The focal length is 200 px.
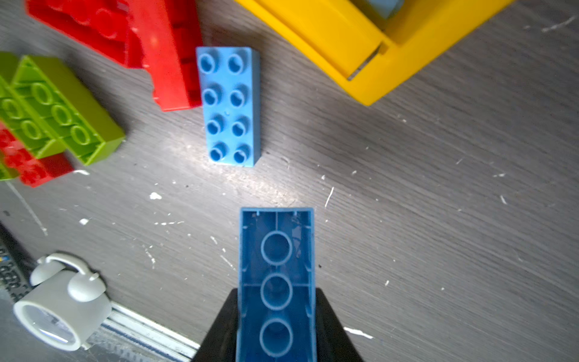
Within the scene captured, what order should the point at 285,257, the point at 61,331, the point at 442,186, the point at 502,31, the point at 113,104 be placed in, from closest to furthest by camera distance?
1. the point at 285,257
2. the point at 502,31
3. the point at 442,186
4. the point at 113,104
5. the point at 61,331

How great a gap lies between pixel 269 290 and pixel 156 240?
0.177 m

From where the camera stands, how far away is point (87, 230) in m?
0.222

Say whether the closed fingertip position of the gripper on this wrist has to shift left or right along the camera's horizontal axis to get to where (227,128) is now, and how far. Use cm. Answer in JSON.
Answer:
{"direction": "left", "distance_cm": 3.0}

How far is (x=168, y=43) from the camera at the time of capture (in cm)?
10.2

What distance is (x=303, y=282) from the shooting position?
0.080m

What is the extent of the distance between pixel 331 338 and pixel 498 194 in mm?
148

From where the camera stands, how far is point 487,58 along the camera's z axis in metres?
0.105

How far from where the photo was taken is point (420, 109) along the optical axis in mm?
119

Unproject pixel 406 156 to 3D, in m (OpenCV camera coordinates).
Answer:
(0.084, -0.016, 0.131)

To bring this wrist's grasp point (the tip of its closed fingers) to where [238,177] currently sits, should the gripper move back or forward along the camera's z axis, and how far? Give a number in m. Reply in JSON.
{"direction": "forward", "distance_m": 0.066}

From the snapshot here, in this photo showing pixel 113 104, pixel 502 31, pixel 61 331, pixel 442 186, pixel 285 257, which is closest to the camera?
pixel 285 257

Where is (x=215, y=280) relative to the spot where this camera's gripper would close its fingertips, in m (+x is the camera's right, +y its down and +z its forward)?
(-0.064, 0.046, 0.121)

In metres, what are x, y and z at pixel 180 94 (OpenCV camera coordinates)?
(-0.053, -0.045, 0.111)

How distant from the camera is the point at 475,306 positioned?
0.554 ft

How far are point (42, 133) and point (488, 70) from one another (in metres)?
0.295

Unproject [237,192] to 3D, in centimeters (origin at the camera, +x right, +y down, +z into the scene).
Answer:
(-3.3, 0.7, 16.6)

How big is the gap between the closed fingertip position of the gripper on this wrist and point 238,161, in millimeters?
76

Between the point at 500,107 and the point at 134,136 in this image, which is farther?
the point at 134,136

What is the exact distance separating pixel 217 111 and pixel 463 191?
0.546ft

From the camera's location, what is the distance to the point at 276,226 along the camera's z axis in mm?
83

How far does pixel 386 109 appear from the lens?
123mm

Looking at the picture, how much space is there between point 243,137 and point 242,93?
0.080 feet

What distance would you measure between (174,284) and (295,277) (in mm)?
208

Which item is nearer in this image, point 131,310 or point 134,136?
point 134,136

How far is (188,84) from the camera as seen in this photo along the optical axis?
0.365ft
